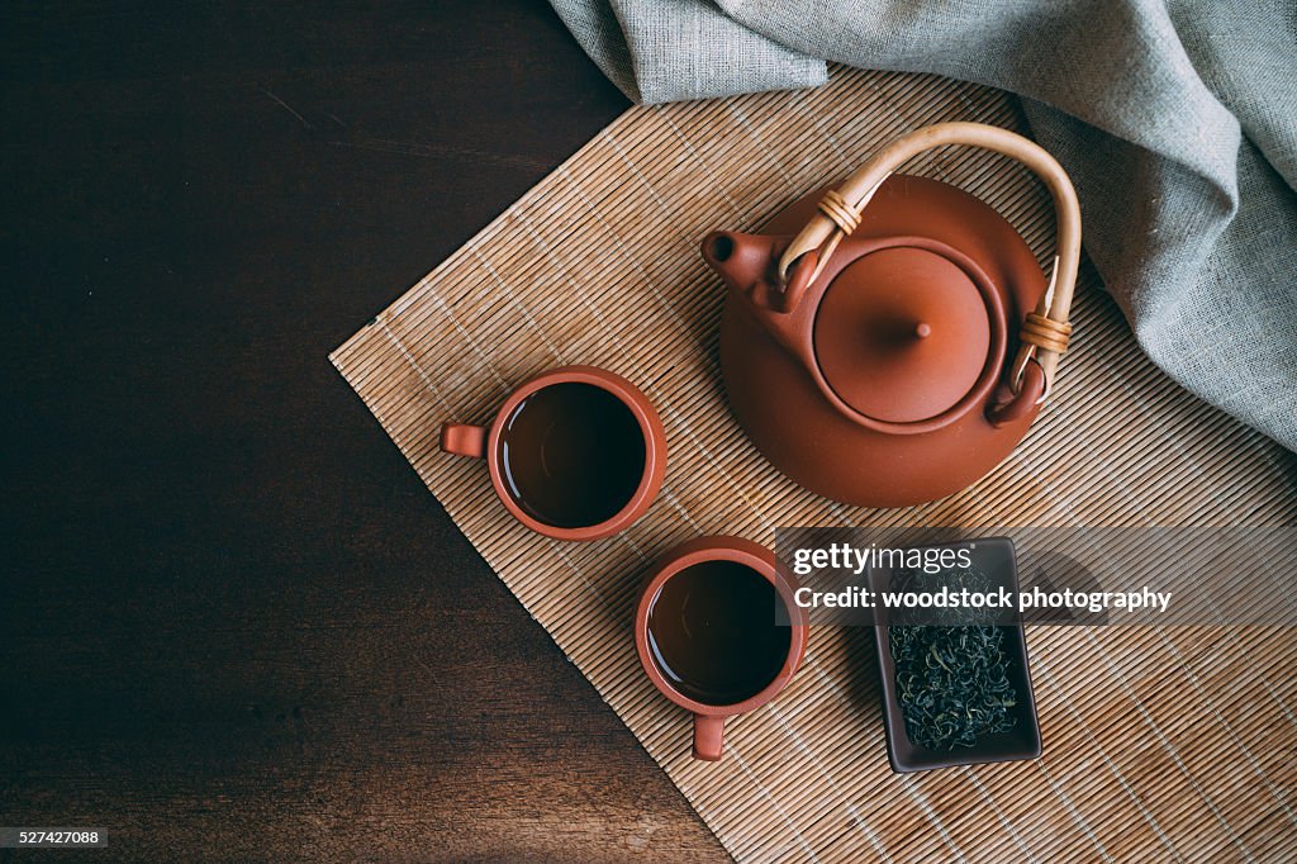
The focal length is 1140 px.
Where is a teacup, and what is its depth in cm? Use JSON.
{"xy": [718, 631], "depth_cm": 54.9}
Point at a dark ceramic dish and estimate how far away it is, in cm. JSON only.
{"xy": [1017, 678], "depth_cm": 52.8}
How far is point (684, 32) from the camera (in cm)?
55.2
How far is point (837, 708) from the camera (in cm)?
57.1
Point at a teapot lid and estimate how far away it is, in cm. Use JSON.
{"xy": [902, 333], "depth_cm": 43.9}
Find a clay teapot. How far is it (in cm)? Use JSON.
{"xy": [897, 326], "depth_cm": 44.1}
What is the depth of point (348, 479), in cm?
59.8
